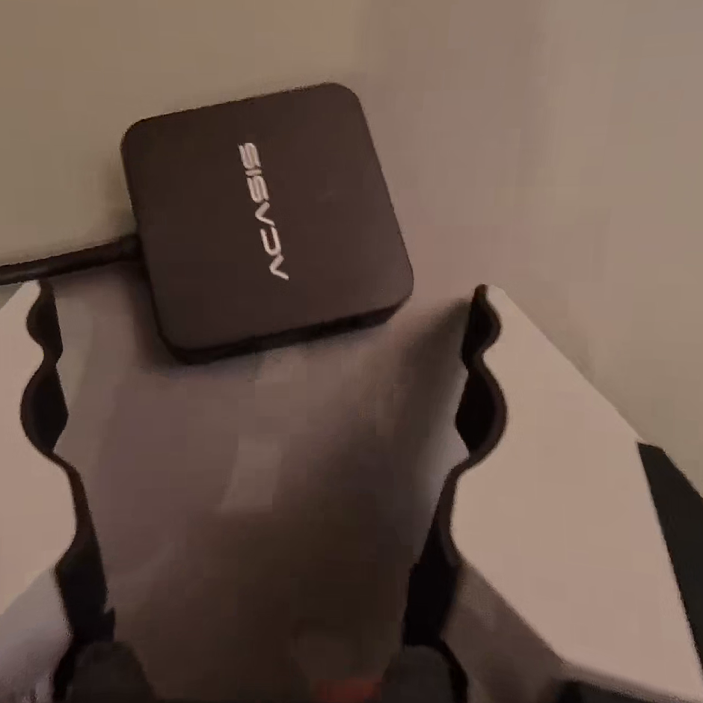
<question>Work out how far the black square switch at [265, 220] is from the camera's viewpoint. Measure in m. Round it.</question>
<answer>About 0.14 metres.</answer>
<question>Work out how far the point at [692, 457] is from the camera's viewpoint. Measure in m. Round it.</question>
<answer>About 0.16 metres.</answer>
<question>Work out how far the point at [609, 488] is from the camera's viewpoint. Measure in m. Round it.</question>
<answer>About 0.09 metres.</answer>
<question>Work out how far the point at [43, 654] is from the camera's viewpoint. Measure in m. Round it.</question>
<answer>About 0.06 metres.</answer>
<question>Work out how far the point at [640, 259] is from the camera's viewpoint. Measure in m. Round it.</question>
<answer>About 0.17 metres.</answer>
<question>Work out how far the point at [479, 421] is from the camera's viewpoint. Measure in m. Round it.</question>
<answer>About 0.11 metres.</answer>
